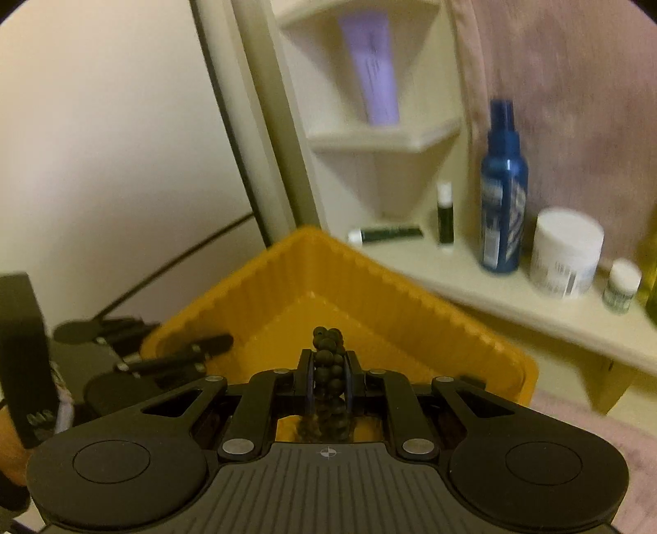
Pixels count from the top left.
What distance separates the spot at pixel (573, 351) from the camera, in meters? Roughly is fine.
Depth: 0.26 m.

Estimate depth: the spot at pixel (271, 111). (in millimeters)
402 mm or so.

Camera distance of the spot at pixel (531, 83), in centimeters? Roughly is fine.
Depth: 17 cm.

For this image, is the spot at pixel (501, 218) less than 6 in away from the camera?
Nope

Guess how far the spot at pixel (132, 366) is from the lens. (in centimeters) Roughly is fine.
About 18 cm.

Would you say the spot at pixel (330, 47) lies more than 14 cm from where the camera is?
Yep

